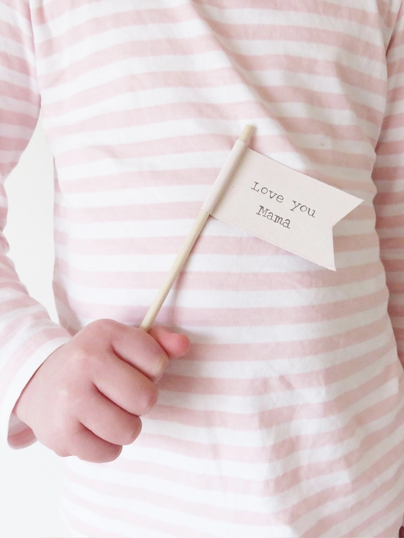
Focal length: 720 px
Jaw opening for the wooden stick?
Close to 0.4 cm.
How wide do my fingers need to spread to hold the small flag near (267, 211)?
Around 6.0 cm across.
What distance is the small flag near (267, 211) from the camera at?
The small flag near (267, 211) sits about 34.8 cm away.
